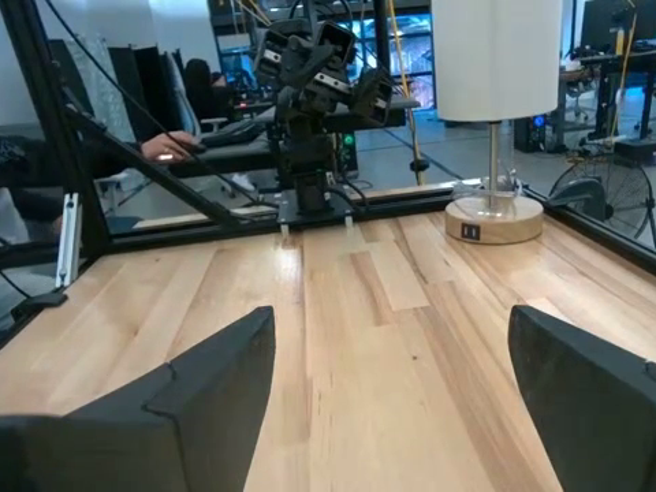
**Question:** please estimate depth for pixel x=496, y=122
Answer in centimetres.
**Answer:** Maybe 54.5 centimetres.

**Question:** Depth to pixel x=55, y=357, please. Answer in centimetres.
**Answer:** Close to 47.3 centimetres.

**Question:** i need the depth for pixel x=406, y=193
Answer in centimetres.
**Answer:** It's 82.0 centimetres away.

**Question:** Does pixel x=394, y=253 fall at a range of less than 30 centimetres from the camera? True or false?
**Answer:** False

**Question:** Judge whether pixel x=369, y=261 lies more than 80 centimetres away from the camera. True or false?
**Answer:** False

